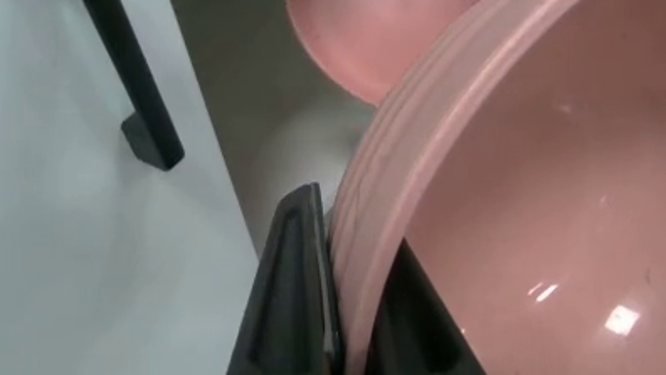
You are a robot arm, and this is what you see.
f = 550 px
Query: In terms of distance from the camera, does point (163, 343) exceed the bowl seen at (596, 211)?
Result: yes
Query: Point (253, 360) — depth?
Result: About 7.2 cm.
Query: I need the actual distance from point (601, 17) to the bowl seen at (596, 211), not the on-screen one.
Result: Straight line: 5.4 cm.
Query: Compare point (79, 52) with point (206, 170): which one is closer to the camera?
Result: Point (79, 52), by the look of it.
